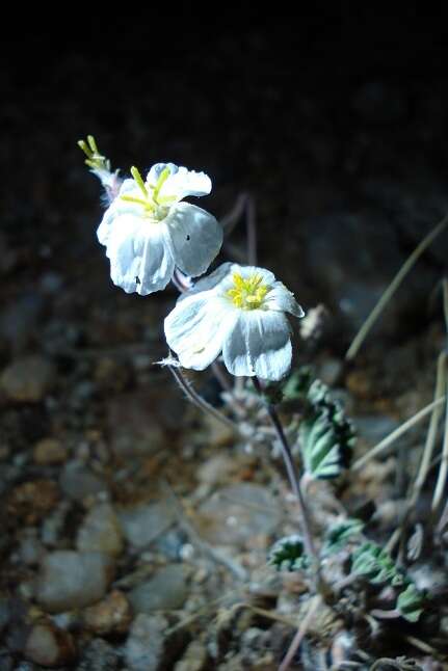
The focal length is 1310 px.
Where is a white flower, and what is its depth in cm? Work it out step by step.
Position in the image: (235, 323)
Edges: (165, 322), (302, 316)
Apparent span = sqrt((302 - 165)^2 + (322 - 316)^2) = 137 px
Physical span ≈ 2.4 cm
Distance from the camera = focal length * physical span / apparent span = 1310 * 2.4 / 137 = 22.9 cm
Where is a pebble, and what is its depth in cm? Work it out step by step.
Position in the image: (238, 514)
Edges: (198, 525), (278, 505)
Apparent span = sqrt((278 - 198)^2 + (525 - 505)^2) = 82 px
Physical span ≈ 1.9 cm
Distance from the camera = focal length * physical span / apparent span = 1310 * 1.9 / 82 = 30.4 cm
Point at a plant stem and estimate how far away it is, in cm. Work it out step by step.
Position in the image: (291, 479)
Edges: (256, 377), (318, 583)
Apparent span = sqrt((318 - 256)^2 + (583 - 377)^2) = 215 px
Physical span ≈ 4.2 cm
Distance from the camera = focal length * physical span / apparent span = 1310 * 4.2 / 215 = 25.6 cm
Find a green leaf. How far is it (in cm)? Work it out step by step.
Position in the image: (324, 434)
Edges: (319, 380), (327, 478)
Apparent span = sqrt((327 - 319)^2 + (478 - 380)^2) = 98 px
Physical span ≈ 2.0 cm
Distance from the camera = focal length * physical span / apparent span = 1310 * 2.0 / 98 = 26.7 cm
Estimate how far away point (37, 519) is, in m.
0.297
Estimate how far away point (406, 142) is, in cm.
39.3
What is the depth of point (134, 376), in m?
0.334
